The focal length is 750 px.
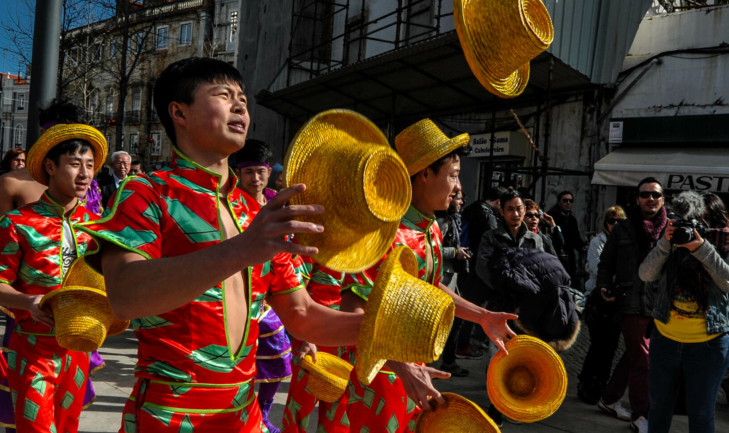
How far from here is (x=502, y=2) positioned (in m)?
3.01

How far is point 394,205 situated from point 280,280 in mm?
517

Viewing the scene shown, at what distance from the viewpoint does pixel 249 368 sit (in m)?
2.09

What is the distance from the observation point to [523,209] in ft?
19.8

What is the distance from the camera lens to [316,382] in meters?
2.74

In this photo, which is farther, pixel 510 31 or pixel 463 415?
pixel 510 31

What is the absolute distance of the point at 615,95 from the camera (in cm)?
1238

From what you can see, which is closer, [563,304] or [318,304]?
[318,304]

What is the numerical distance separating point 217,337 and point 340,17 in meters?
20.0

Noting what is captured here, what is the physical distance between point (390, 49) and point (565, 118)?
6.18 metres

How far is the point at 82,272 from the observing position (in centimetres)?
234

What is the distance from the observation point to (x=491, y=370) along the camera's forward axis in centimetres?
258

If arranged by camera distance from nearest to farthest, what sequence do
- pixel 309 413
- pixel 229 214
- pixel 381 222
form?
pixel 381 222
pixel 229 214
pixel 309 413

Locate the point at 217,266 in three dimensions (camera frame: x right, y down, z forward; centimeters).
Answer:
(-32, 11, 164)

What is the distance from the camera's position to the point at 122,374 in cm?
701

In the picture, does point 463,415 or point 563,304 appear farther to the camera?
point 563,304

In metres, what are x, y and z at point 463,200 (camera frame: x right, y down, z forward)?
(1.95, -0.30, 14.74)

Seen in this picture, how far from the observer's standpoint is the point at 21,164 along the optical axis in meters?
6.20

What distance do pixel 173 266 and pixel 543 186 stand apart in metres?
11.7

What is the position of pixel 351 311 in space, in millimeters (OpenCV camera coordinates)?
(-49, 379, 2959)

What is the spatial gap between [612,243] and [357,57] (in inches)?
565

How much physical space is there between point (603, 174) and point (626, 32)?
7.30 feet

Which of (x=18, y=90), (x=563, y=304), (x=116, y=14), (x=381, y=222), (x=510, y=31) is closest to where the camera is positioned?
(x=381, y=222)
